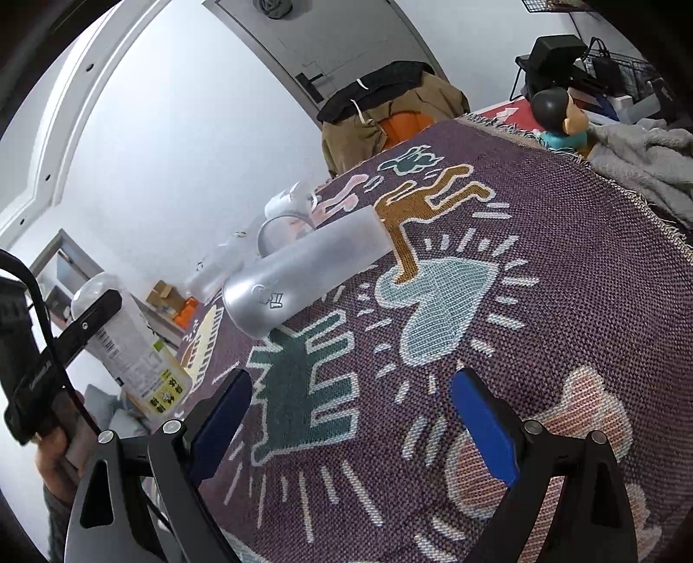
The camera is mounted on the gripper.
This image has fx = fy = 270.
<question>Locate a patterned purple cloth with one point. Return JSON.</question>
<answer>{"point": [542, 269]}</answer>
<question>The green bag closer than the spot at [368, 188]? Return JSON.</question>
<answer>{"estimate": null}</answer>
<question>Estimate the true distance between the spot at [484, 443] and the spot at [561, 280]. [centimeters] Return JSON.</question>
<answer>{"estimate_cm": 13.4}</answer>
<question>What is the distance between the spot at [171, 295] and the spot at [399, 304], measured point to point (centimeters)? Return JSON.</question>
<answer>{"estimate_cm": 270.1}</answer>
